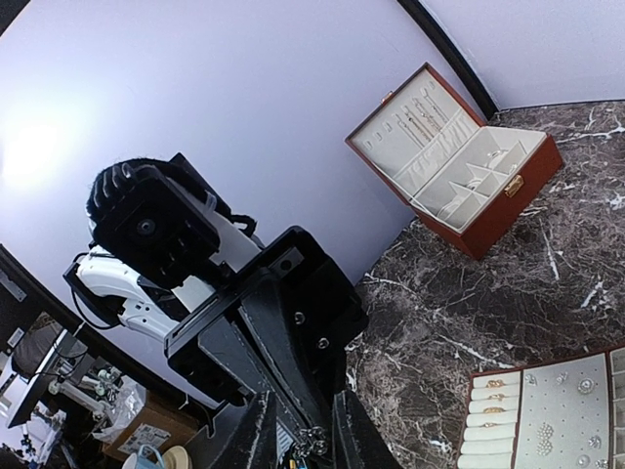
Prompt: closer to camera: the surface at (473, 284) or the surface at (324, 432)?
Response: The surface at (324, 432)

Prompt: Could you estimate how far the surface at (180, 64) is from the camera in mm? No need to be exact.
Response: 546 millimetres

Prompt: depth check: the surface at (397, 215) vs the surface at (61, 388), which is farther
Response: The surface at (61, 388)

Prompt: How far from the camera would you say the surface at (59, 372) is in mm? No need to be exact.
Response: 662 millimetres

Prompt: The surface at (254, 342) — depth in mm? No need to be exact.
Response: 134 millimetres

